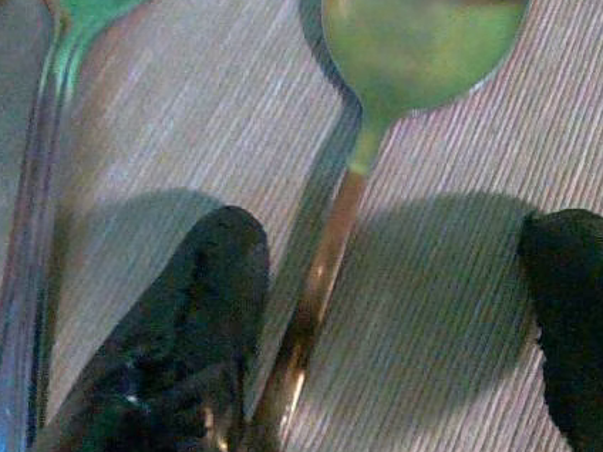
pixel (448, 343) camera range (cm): 9.9
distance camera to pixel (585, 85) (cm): 10.8
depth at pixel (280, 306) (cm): 10.3
